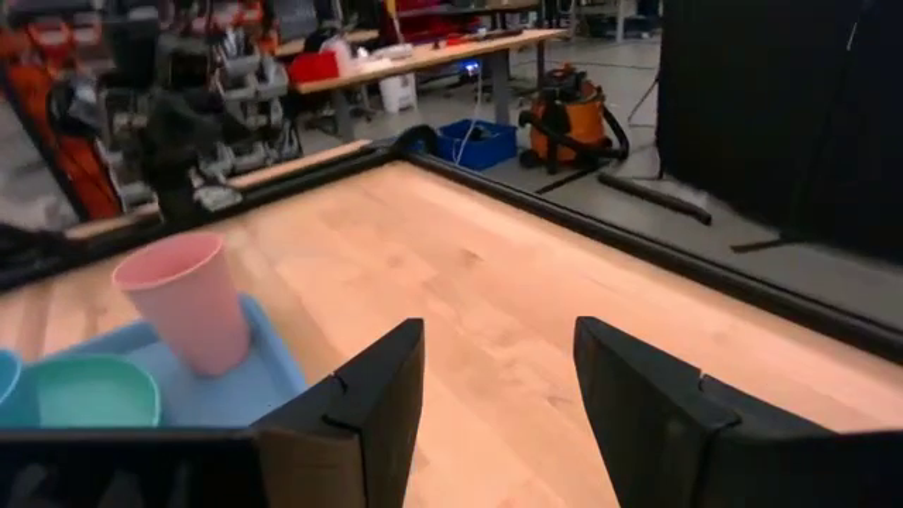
Euclidean distance to the cup seen at (174, 280) from fingertips = 31 centimetres
